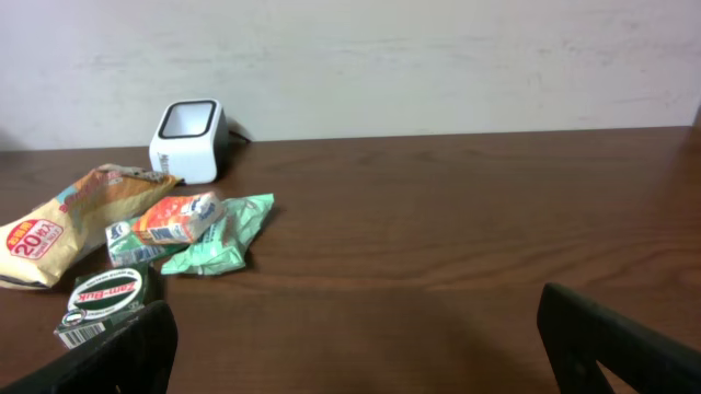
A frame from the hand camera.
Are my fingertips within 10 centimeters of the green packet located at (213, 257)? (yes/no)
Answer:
No
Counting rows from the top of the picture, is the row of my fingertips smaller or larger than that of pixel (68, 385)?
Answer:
Smaller
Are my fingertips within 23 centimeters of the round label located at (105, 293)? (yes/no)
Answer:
No
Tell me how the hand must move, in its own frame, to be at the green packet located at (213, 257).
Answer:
Left by 12.4 centimeters / down by 11.5 centimeters / forward by 19.9 centimeters
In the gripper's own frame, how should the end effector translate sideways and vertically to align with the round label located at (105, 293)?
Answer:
Left by 20.7 centimeters / down by 13.0 centimeters
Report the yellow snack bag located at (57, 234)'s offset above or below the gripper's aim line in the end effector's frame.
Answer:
Down by 9.6 centimeters
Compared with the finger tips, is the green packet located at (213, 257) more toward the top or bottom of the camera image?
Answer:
Top
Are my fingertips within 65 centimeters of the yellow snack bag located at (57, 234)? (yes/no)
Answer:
Yes
